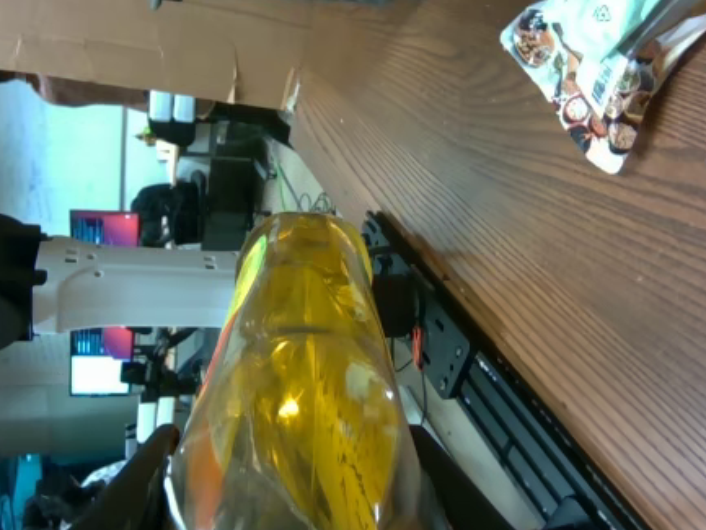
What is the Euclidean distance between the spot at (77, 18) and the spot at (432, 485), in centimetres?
about 98.9 cm
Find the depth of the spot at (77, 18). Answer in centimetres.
about 83.3 cm
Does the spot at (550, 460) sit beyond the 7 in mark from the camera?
yep
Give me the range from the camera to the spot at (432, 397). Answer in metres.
about 0.541 m
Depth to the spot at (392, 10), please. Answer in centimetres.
about 65.3 cm
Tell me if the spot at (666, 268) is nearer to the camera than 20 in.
yep
